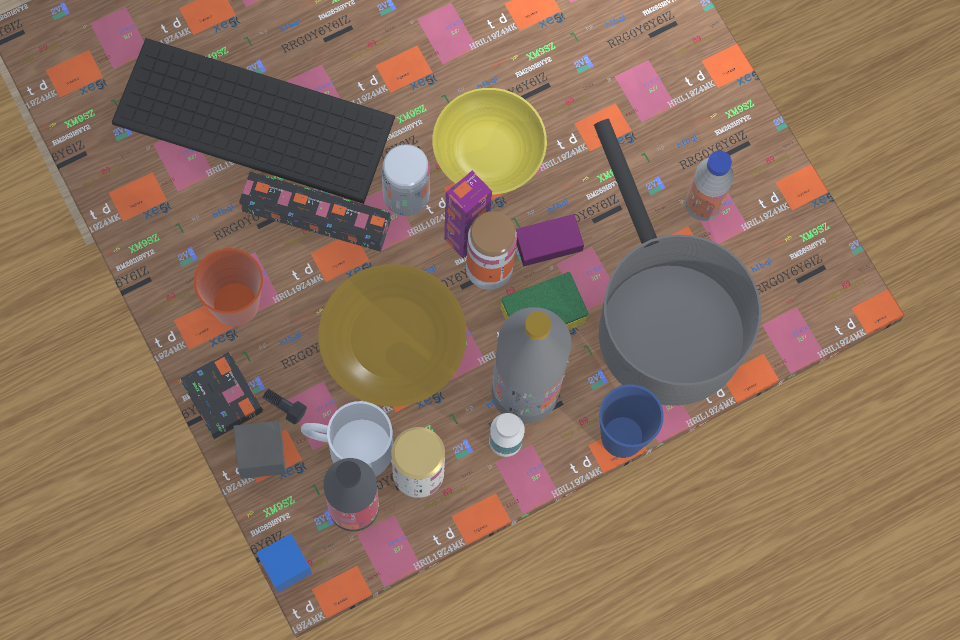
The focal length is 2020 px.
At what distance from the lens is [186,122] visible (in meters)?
2.713

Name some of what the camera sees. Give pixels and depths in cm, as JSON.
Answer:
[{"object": "bolt", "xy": [286, 406], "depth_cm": 260.2}, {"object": "cup", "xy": [629, 420], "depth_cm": 262.6}]

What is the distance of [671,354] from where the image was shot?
265.3cm

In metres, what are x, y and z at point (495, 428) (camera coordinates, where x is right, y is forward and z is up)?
(0.020, 2.547, -0.137)

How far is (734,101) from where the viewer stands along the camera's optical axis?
9.061ft

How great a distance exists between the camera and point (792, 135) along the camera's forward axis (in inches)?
108.26

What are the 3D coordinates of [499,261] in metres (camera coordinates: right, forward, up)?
(0.025, 2.560, 0.074)

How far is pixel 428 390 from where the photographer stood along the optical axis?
8.583 feet

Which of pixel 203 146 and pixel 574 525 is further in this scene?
pixel 574 525

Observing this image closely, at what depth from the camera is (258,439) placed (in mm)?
2551

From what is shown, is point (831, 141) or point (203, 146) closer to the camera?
point (203, 146)

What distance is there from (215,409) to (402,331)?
265 millimetres

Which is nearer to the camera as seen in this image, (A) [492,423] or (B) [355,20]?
(A) [492,423]

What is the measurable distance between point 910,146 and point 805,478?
672mm

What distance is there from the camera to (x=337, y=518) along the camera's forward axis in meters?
2.522

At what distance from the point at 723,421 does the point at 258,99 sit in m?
1.244

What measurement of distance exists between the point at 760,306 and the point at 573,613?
43.26 inches

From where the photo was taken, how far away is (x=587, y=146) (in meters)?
2.737
